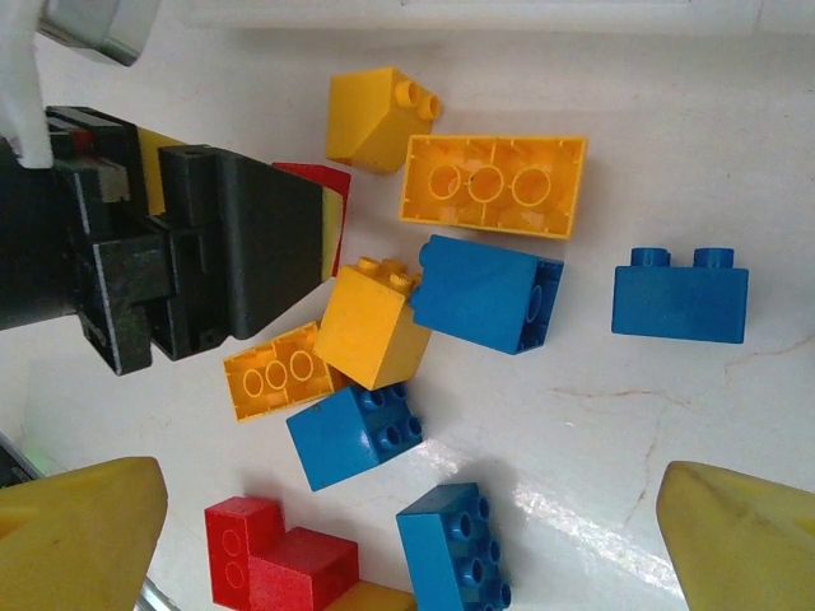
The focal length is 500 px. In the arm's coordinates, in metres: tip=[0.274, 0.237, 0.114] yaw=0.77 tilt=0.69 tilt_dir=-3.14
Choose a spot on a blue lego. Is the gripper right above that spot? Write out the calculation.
Blue lego: pixel (451, 547)
Spot straight below the gripper: (554, 396)
Error right in the picture ≈ -0.027 m
Error up in the picture ≈ -0.051 m
Picture right, in the arm's axes = (cos(yaw), sin(yaw)) = (cos(0.77), sin(0.77)) = (0.718, 0.696)
Picture up, in the arm's axes = (-sin(yaw), cos(yaw)) = (-0.696, 0.718)
Move = error right · picture right + error up · picture up = -0.027 · (0.718, 0.696) + (-0.051) · (-0.696, 0.718) = (0.016, -0.055) m
Target = tip + move = (0.274, 0.237) + (0.016, -0.055) = (0.290, 0.182) m
Distance to move = √(0.016² + (-0.055)²) = 0.057 m
Lined up (within 0.02 m)? 0.057 ≥ 0.02, so no
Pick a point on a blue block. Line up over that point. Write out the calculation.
Blue block: pixel (697, 302)
Spot straight below the gripper: (554, 396)
Error right in the picture ≈ 0.045 m
Error up in the picture ≈ 0.035 m
Picture right, in the arm's axes = (cos(yaw), sin(yaw)) = (cos(0.77), sin(0.77)) = (0.718, 0.696)
Picture up, in the arm's axes = (-sin(yaw), cos(yaw)) = (-0.696, 0.718)
Move = error right · picture right + error up · picture up = 0.045 · (0.718, 0.696) + 0.035 · (-0.696, 0.718) = (0.008, 0.056) m
Target = tip + move = (0.274, 0.237) + (0.008, 0.056) = (0.282, 0.293) m
Distance to move = √(0.008² + 0.056²) = 0.057 m
Already lined up (within 0.02 m)? 0.057 ≥ 0.02, so no
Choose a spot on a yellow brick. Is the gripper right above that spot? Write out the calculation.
Yellow brick: pixel (369, 337)
Spot straight below the gripper: (554, 396)
Error right in the picture ≈ -0.059 m
Error up in the picture ≈ 0.021 m
Picture right, in the arm's axes = (cos(yaw), sin(yaw)) = (cos(0.77), sin(0.77)) = (0.718, 0.696)
Picture up, in the arm's axes = (-sin(yaw), cos(yaw)) = (-0.696, 0.718)
Move = error right · picture right + error up · picture up = -0.059 · (0.718, 0.696) + 0.021 · (-0.696, 0.718) = (-0.057, -0.026) m
Target = tip + move = (0.274, 0.237) + (-0.057, -0.026) = (0.217, 0.211) m
Distance to move = √((-0.057)² + (-0.026)²) = 0.063 m
Lined up (within 0.02 m)? 0.063 ≥ 0.02, so no
